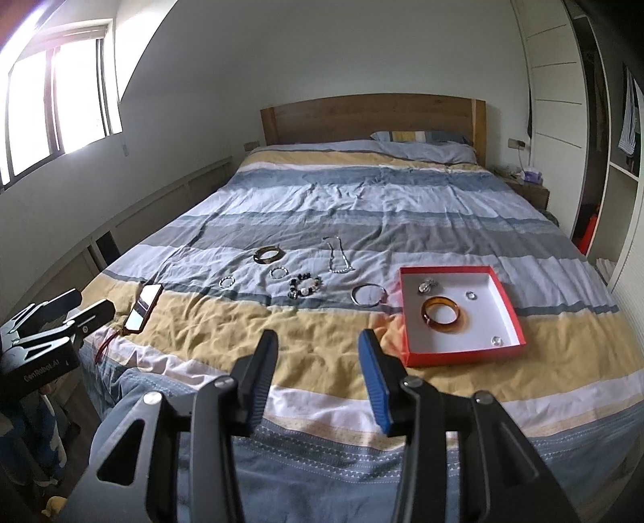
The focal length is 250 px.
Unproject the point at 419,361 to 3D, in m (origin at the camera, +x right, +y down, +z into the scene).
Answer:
(0.146, 0.132, 0.320)

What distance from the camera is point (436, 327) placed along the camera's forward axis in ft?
1.242

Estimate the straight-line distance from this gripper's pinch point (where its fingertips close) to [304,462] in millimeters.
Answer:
225

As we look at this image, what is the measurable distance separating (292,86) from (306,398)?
2.190 metres

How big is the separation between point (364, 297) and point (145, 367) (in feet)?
1.522

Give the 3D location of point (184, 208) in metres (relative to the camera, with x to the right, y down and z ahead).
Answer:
(-1.077, -0.502, 1.737)

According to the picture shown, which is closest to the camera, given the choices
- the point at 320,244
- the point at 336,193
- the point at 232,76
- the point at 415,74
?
the point at 320,244

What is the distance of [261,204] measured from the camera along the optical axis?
3.226ft

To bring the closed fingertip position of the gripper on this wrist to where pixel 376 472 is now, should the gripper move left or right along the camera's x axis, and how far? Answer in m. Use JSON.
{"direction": "right", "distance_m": 0.066}

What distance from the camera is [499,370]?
28.2 cm

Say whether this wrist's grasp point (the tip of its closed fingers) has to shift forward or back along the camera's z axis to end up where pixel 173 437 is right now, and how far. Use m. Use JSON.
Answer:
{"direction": "back", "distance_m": 0.071}

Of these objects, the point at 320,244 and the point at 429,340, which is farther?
the point at 320,244

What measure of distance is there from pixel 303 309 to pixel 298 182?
93.3 cm

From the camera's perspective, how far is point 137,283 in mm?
596

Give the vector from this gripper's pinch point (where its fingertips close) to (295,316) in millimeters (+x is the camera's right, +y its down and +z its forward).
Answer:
(-44, 48, 320)

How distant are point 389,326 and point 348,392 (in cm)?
14.3

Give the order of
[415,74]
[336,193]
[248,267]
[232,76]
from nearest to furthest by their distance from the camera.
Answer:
[248,267], [336,193], [415,74], [232,76]

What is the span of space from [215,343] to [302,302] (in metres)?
0.186

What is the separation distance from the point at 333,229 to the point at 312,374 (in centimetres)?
46.7

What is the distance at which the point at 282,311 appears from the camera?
466 millimetres

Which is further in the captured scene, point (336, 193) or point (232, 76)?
point (232, 76)

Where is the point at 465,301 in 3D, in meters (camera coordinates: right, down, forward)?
(0.284, 0.059, 0.416)

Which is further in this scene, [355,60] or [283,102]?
[283,102]

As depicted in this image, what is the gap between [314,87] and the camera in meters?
1.619

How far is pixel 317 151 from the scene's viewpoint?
156.2cm

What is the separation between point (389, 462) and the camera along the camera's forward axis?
0.213m

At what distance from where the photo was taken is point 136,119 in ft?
3.567
